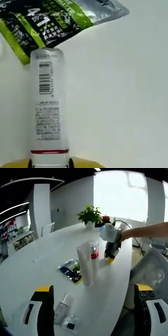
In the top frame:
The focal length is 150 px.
Which is the closer of the two, the green-and-black foil sachet @ [55, 10] or pixel [95, 136]?

Should be pixel [95, 136].

Estimate how far from the lens pixel [70, 141] is.

Approximately 12.5cm.

The white label @ [47, 112] — depth?

That's 10.4cm.

Distance from the green-and-black foil sachet @ [55, 10] to the white label @ [47, 112]?

approx 12.5cm

Out of pixel [17, 107] and pixel [40, 124], which one is the farther away?

That would be pixel [17, 107].

From where this photo was taken, how far away is pixel [127, 110]?

14.5cm from the camera.

How far back from the lens is pixel [67, 44]?

I'd estimate 15.6cm.

In this picture, how far from the camera is pixel [131, 45]?

The depth is 17.4cm.

